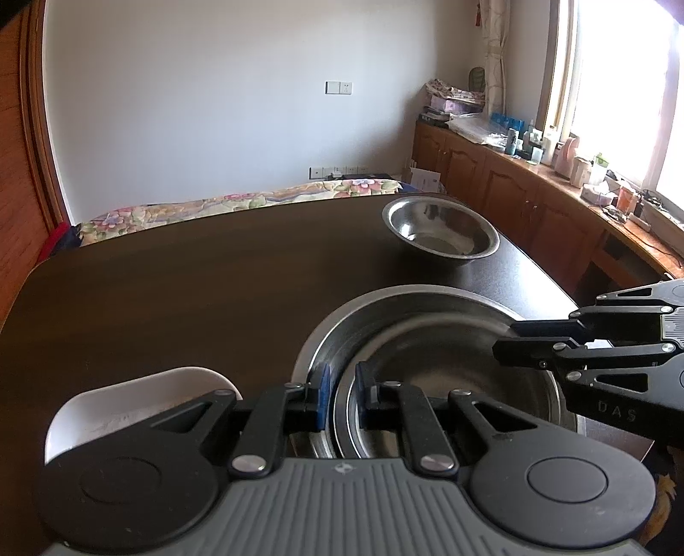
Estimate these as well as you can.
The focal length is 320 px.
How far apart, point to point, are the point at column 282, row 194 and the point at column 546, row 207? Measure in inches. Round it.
Approx. 45 inches
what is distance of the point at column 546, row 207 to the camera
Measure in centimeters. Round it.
Approx. 116 centimeters
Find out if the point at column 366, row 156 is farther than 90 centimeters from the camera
Yes
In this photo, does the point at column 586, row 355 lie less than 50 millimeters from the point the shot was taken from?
No
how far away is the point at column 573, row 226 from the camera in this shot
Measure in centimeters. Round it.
Approx. 104 centimeters
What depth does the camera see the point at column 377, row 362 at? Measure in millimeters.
Approx. 159 millimeters
